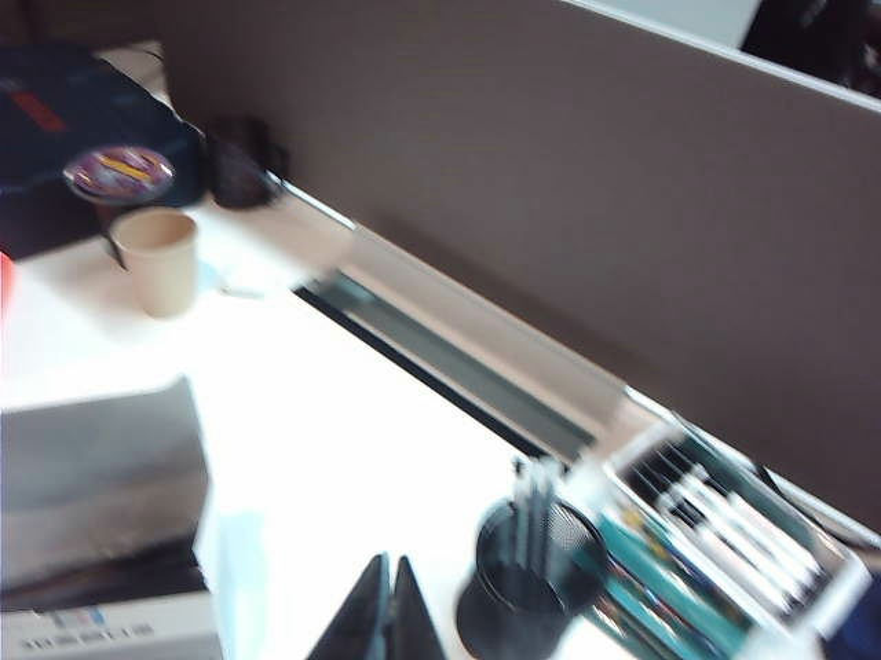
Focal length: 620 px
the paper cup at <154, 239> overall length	10.8 cm.
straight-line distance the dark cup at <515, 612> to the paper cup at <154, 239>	49.7 cm.
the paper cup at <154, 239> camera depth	64.0 cm.
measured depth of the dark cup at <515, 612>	40.2 cm.
